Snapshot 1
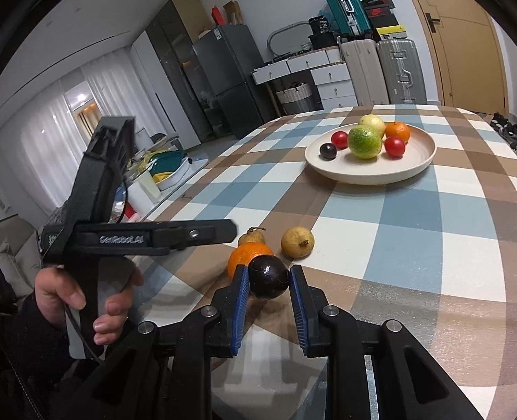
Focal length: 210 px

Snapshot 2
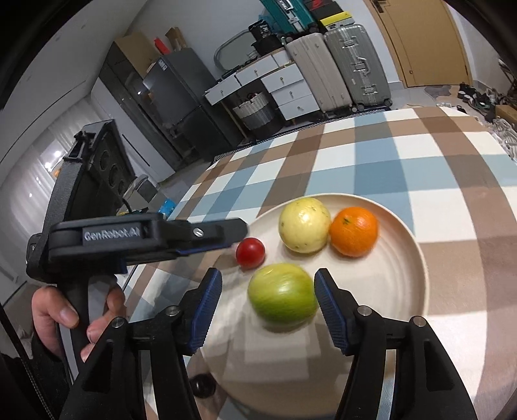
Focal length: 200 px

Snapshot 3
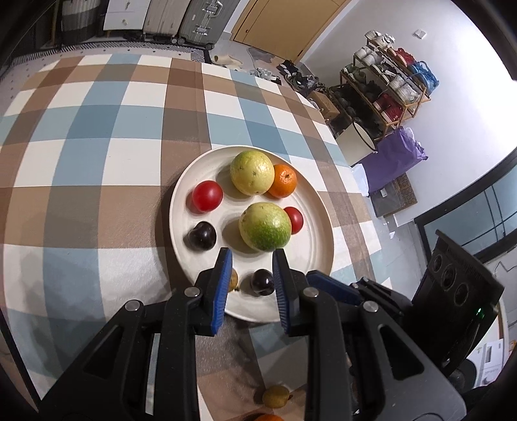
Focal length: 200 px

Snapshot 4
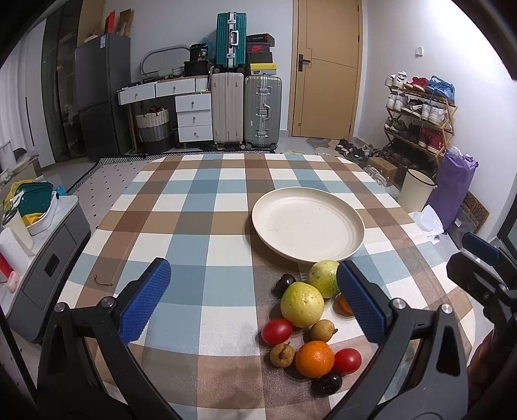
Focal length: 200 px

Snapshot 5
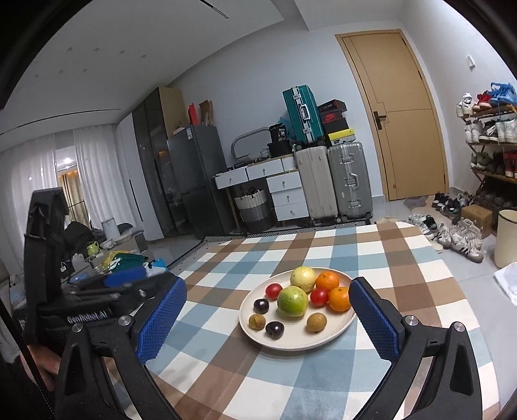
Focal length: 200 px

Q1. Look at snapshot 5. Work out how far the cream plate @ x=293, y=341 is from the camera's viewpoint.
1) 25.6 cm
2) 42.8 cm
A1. 1

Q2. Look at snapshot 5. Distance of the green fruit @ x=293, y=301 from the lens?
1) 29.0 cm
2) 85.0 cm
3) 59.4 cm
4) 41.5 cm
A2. 1

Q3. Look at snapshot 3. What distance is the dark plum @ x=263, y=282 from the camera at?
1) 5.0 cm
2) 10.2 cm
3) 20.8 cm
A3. 3

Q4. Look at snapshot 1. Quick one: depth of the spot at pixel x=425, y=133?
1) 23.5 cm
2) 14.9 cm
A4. 1

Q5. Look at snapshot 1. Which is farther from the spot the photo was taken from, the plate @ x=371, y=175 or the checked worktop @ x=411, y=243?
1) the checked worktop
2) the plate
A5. 2

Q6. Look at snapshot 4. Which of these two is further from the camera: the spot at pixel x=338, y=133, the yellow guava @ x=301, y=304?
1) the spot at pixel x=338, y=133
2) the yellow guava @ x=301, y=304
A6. 1

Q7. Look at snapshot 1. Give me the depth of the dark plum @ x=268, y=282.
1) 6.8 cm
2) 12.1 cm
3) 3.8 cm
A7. 2

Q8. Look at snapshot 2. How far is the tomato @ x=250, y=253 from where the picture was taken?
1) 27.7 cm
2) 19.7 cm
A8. 2

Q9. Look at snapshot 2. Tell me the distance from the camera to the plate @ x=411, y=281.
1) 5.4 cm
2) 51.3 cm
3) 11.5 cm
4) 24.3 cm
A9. 3

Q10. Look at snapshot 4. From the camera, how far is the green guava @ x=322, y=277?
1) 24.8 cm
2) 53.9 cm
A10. 1

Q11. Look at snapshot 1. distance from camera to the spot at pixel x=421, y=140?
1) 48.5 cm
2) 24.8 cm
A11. 2

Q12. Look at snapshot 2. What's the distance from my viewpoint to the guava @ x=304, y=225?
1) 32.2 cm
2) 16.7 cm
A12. 2

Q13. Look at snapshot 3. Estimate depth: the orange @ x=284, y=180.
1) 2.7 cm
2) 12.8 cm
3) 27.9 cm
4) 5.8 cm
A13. 3

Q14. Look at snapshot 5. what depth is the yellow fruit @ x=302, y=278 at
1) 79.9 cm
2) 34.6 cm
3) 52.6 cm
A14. 2

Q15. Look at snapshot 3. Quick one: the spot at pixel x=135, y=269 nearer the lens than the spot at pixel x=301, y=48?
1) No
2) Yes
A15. 2

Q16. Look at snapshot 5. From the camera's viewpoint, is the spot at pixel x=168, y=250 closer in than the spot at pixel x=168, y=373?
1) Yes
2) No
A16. 2

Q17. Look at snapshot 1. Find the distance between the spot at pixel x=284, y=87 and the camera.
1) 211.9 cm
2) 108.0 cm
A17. 1

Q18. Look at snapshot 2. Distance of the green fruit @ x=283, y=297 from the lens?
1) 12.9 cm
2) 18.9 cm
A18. 1

